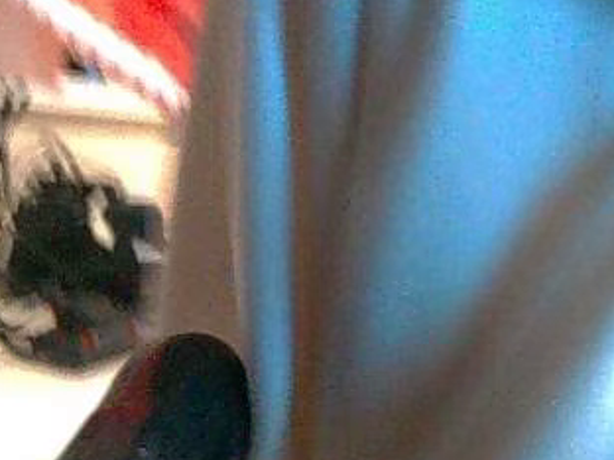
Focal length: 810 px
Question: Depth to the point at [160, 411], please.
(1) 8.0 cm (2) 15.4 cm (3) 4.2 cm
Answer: (1)

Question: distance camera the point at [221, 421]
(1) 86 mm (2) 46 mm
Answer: (1)

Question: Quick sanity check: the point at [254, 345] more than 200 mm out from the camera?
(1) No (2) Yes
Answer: (1)

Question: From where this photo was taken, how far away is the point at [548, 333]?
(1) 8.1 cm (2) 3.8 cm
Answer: (1)

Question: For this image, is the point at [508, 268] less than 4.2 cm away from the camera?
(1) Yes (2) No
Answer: (2)

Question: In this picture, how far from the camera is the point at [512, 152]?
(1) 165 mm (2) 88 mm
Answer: (2)

